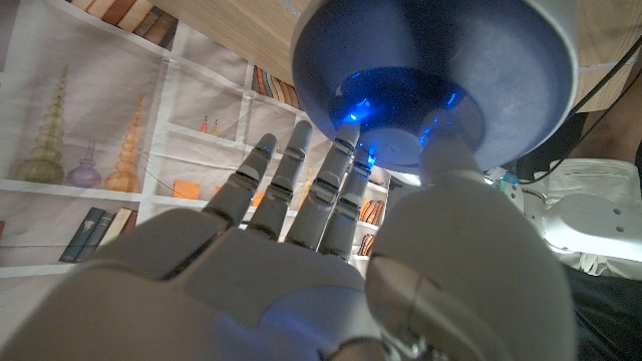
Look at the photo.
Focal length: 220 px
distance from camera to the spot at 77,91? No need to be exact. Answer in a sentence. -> The camera is 43 cm from the spot at 77,91.
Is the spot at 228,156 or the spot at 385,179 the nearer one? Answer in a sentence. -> Pretty sure it's the spot at 228,156.
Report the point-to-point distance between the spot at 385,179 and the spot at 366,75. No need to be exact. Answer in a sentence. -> My estimate is 95 cm.
